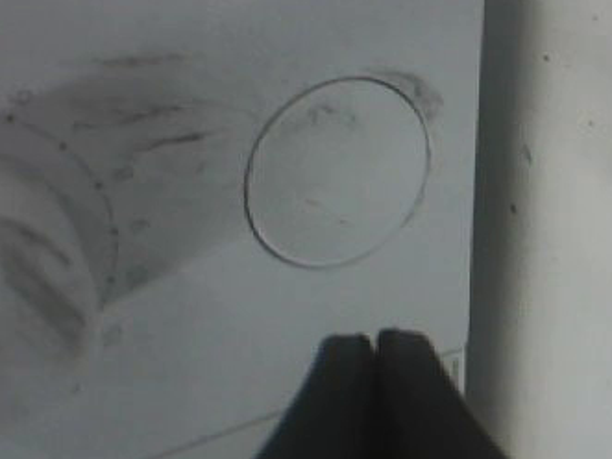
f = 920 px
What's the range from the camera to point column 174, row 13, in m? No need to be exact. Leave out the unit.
0.13
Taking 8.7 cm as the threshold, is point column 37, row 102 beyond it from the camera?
Yes.
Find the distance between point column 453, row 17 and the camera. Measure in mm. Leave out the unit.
155
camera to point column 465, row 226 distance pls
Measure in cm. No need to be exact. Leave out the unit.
18
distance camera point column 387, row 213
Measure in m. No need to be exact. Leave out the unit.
0.17
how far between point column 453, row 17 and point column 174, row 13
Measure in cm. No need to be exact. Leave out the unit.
5
